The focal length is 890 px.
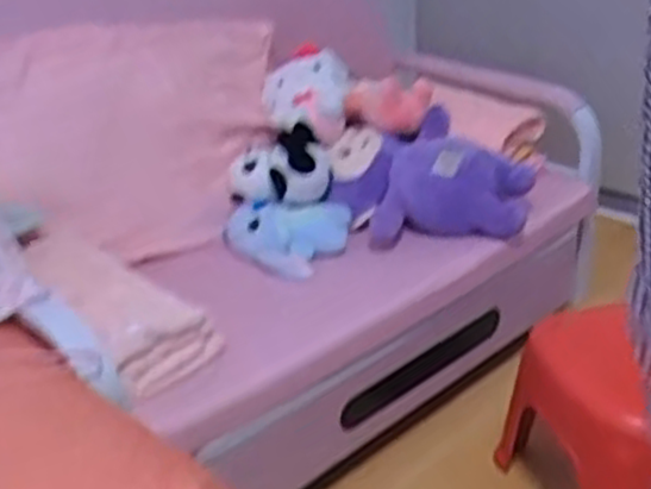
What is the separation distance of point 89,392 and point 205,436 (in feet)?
0.715

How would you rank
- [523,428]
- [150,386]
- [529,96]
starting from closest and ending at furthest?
1. [150,386]
2. [523,428]
3. [529,96]

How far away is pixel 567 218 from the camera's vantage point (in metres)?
1.860

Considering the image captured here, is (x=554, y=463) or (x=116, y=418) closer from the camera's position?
(x=116, y=418)

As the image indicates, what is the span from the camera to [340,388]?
1506mm

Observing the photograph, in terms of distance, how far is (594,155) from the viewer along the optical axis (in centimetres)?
194.0

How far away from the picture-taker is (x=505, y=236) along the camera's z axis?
5.621ft

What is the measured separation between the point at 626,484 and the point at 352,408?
48.5 cm

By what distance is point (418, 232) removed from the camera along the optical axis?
1726 millimetres

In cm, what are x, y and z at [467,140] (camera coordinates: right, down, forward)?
(27.8, -20.3, 177.0)

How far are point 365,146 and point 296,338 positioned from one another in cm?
46.7

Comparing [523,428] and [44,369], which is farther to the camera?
[523,428]

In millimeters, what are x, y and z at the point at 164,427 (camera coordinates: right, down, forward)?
(-239, 273, 1321)

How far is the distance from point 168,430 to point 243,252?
0.543 metres

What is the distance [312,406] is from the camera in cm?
147.0

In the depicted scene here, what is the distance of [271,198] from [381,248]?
231 millimetres

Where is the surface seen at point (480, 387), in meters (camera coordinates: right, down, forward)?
(0.317, 0.292, 1.819)

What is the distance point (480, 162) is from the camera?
5.704 ft

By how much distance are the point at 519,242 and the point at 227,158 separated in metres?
0.607

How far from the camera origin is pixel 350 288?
5.338 feet

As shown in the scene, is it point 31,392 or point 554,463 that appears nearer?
point 31,392

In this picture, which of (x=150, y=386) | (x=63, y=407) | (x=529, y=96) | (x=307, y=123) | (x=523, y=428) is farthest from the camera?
(x=529, y=96)

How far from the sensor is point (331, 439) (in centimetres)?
153.7
